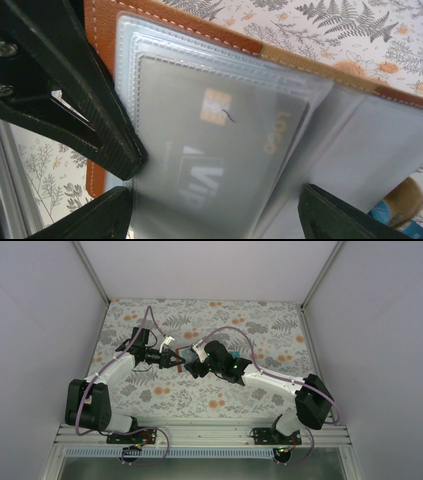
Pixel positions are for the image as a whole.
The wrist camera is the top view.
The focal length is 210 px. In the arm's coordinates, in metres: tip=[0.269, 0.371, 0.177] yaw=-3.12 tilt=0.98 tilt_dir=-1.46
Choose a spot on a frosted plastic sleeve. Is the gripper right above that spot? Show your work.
Frosted plastic sleeve: pixel (149, 65)
Going straight down, the gripper lands at: (216, 197)
Offset right in the image ~ -0.012 m
Offset up in the image ~ 0.029 m
Image right, in the arm's axes = (cos(yaw), sin(yaw)) = (cos(-3.12), sin(-3.12)) = (-1.000, -0.022)
Image up, in the arm's axes = (-sin(yaw), cos(yaw)) = (0.022, -1.000)
Move = offset right * image right + offset up * image up = -0.012 * (-1.000, -0.022) + 0.029 * (0.022, -1.000) = (0.013, -0.029) m
Target = tip + move = (0.269, 0.371) + (0.013, -0.029) = (0.282, 0.342) m
Length of the move = sqrt(0.013**2 + (-0.029)**2) = 0.032 m
Lined up (within 0.02 m)? 0.032 >= 0.02, so no
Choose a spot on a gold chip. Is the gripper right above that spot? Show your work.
Gold chip: pixel (212, 110)
Going straight down, the gripper lands at: (216, 197)
Offset right in the image ~ 0.005 m
Offset up in the image ~ 0.018 m
Image right, in the arm's axes = (cos(yaw), sin(yaw)) = (cos(-3.12), sin(-3.12)) = (-1.000, -0.022)
Image up, in the arm's axes = (-sin(yaw), cos(yaw)) = (0.022, -1.000)
Move = offset right * image right + offset up * image up = 0.005 * (-1.000, -0.022) + 0.018 * (0.022, -1.000) = (-0.005, -0.018) m
Target = tip + move = (0.269, 0.371) + (-0.005, -0.018) = (0.264, 0.353) m
Length of the move = sqrt((-0.005)**2 + (-0.018)**2) = 0.019 m
Lined up (within 0.02 m)? 0.019 < 0.02, so yes
